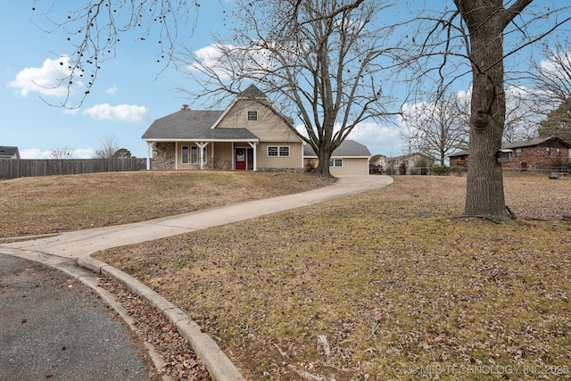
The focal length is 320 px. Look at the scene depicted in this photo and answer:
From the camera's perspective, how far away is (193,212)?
40.8ft

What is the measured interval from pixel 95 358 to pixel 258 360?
1588 mm

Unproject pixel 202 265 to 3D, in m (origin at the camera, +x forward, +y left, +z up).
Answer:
(5.55, 1.42, -1.29)

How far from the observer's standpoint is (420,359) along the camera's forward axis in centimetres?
265

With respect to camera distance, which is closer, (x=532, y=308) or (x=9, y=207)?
(x=532, y=308)

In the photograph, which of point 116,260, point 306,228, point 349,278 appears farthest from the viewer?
point 306,228

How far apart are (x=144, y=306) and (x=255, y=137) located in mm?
21531

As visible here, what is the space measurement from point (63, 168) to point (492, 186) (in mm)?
28710

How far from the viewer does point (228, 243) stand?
6953mm

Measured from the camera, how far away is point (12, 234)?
9.39m

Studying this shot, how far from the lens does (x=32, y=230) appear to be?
9.76 m

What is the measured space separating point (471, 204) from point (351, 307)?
4597mm

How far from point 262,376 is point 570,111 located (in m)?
21.7

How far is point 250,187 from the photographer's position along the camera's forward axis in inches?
687

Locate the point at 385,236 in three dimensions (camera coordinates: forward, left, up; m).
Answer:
(6.23, -1.93, -0.88)

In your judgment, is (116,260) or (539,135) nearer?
(116,260)

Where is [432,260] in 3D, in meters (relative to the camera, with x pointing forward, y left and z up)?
(4.73, -2.15, -1.03)

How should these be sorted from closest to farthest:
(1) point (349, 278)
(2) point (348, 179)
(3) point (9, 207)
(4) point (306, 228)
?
1. (1) point (349, 278)
2. (4) point (306, 228)
3. (3) point (9, 207)
4. (2) point (348, 179)

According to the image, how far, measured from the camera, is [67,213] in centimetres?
1157

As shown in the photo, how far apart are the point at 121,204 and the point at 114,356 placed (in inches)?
441

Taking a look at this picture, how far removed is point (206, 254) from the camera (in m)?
6.21

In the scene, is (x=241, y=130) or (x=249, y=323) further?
(x=241, y=130)

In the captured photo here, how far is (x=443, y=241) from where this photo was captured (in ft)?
18.2
